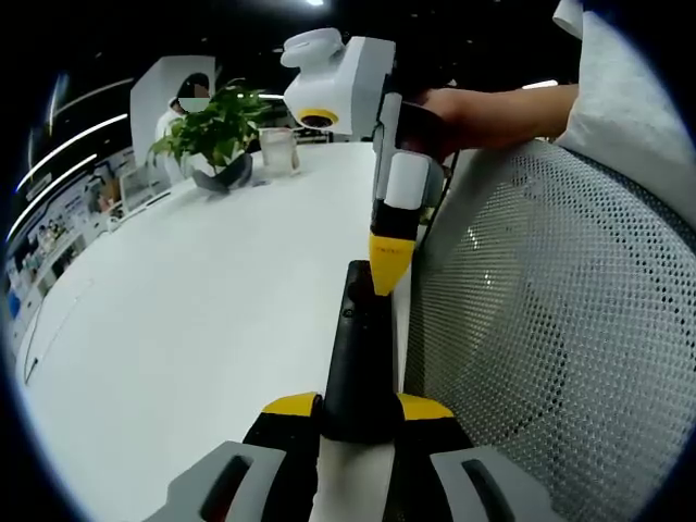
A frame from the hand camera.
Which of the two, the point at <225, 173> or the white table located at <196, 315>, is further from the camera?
point at <225, 173>
